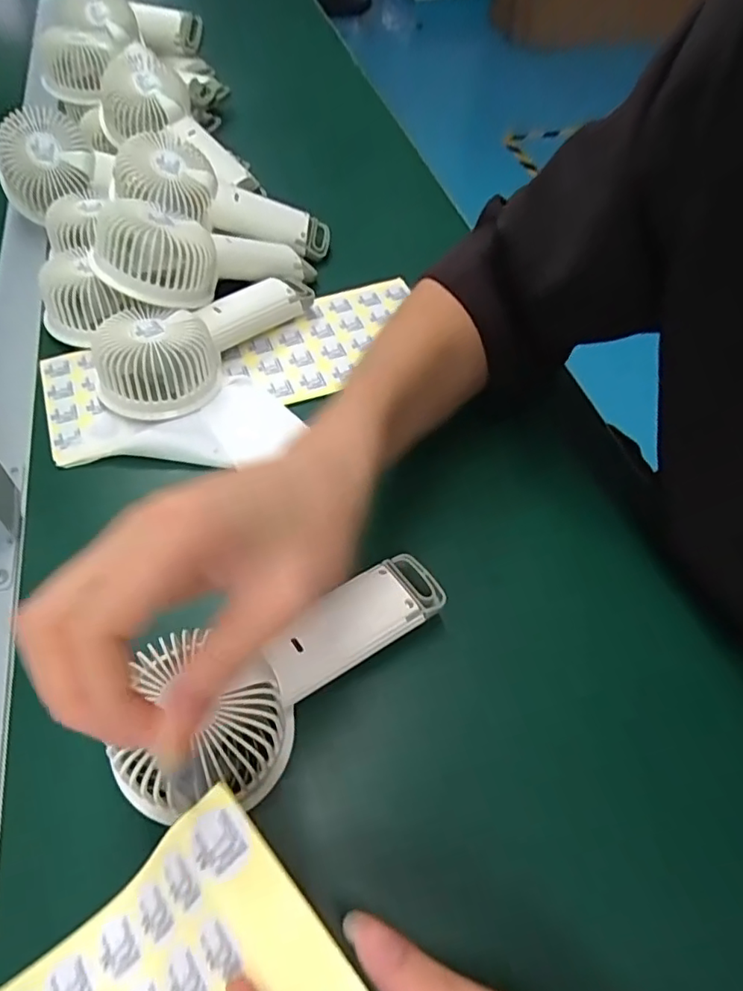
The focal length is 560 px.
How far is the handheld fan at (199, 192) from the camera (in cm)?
47.9
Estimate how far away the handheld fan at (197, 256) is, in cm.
43.2
